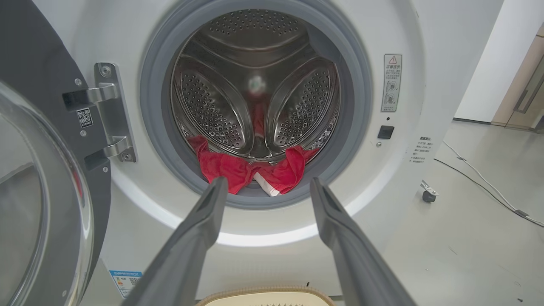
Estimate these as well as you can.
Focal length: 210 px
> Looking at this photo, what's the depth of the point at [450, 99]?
about 11.5 inches
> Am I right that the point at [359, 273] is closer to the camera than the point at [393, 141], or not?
yes
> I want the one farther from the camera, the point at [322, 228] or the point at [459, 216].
the point at [459, 216]
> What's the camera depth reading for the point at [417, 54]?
about 10.5 inches
